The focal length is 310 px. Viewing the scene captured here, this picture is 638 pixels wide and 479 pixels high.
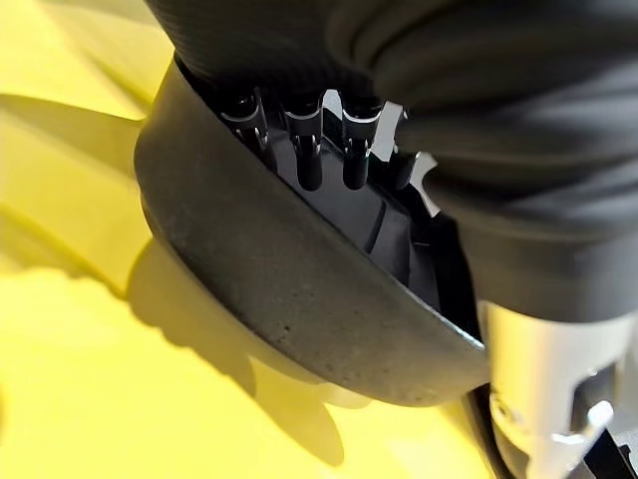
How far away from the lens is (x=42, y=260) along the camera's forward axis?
10.6 cm

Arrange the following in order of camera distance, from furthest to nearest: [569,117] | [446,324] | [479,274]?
[446,324]
[479,274]
[569,117]

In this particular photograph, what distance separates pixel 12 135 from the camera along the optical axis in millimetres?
121

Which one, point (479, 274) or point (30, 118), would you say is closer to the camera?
point (479, 274)

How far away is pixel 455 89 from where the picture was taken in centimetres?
5.4

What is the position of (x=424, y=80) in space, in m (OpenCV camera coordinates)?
(0.018, -0.032, 0.056)

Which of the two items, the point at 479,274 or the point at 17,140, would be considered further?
the point at 17,140

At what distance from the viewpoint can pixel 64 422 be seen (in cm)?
8.9

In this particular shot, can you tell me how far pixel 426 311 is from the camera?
9.8 cm

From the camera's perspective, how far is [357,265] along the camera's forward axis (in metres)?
0.09

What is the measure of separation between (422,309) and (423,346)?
1.7cm

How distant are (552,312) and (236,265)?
86 mm

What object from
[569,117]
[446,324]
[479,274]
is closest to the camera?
[569,117]

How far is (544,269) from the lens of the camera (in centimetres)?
5.7

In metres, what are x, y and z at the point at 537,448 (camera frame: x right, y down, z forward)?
(0.049, 0.045, 0.073)

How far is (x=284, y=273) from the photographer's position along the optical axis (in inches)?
3.92

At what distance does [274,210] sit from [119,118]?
12.5 cm

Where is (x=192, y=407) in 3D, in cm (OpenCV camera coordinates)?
(-4.7, 5.3, 11.2)

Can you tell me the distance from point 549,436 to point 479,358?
4.2 centimetres

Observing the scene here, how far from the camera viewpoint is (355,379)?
0.381 feet

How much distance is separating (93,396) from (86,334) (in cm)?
2.0

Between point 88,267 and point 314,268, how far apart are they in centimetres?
8.4
